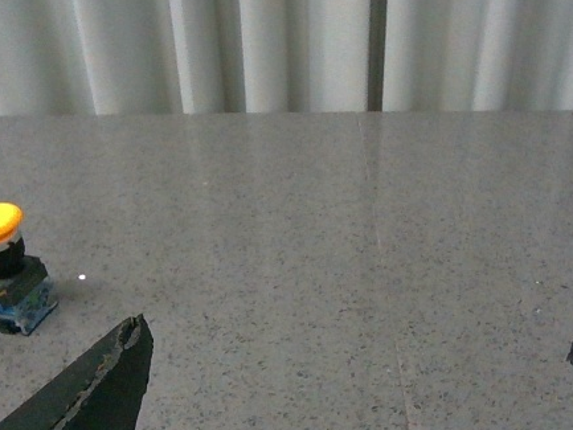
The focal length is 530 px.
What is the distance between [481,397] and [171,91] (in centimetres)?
59.6

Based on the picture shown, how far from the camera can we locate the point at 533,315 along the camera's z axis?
0.34 metres

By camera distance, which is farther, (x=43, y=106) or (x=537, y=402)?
(x=43, y=106)

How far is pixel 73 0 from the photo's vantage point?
639 mm

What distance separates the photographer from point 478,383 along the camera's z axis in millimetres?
293

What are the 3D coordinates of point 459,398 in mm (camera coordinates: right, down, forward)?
(94, 100, 283)

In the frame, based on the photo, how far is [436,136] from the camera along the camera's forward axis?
60.7 cm

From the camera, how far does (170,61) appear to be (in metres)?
0.72

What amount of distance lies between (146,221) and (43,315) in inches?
5.09

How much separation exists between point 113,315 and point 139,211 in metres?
0.14

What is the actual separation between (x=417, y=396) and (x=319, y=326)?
77 mm

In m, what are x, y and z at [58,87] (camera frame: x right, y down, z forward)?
(-0.320, -0.179, 0.747)

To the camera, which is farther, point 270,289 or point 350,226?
point 350,226

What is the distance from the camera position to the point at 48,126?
673 millimetres

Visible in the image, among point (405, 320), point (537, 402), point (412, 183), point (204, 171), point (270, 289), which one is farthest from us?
point (204, 171)

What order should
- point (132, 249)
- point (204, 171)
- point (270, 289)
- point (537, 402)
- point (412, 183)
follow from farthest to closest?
point (204, 171), point (412, 183), point (132, 249), point (270, 289), point (537, 402)

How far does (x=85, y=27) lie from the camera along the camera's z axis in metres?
0.66

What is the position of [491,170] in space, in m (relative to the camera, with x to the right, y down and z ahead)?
(0.209, -0.046, 0.529)

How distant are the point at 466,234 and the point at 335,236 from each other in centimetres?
10.7

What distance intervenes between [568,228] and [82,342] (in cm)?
38.0

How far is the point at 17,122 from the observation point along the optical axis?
0.69 metres

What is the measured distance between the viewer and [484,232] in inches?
16.84

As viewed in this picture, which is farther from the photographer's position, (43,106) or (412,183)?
(43,106)
